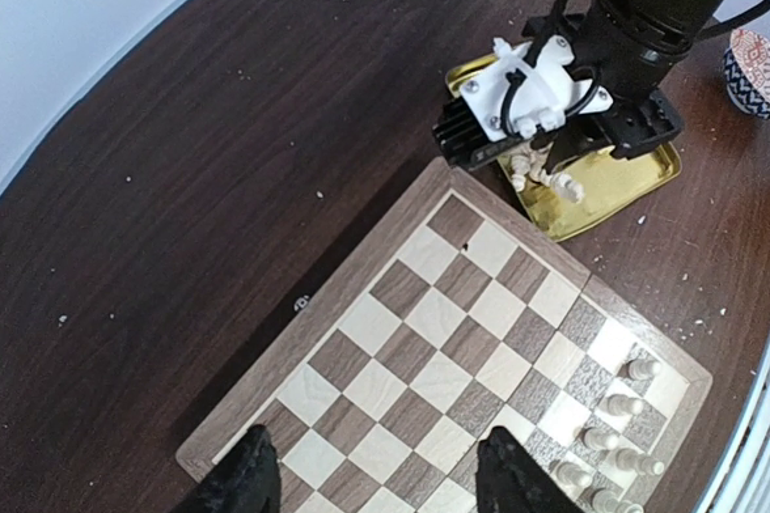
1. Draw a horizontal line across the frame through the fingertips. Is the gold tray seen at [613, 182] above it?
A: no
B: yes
B
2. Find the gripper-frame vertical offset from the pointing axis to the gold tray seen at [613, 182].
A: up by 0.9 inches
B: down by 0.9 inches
B
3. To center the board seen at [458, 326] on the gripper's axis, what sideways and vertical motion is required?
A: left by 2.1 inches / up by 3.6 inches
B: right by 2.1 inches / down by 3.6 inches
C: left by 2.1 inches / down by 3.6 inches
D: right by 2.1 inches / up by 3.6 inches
B
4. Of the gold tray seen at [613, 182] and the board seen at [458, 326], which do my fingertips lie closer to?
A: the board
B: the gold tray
A
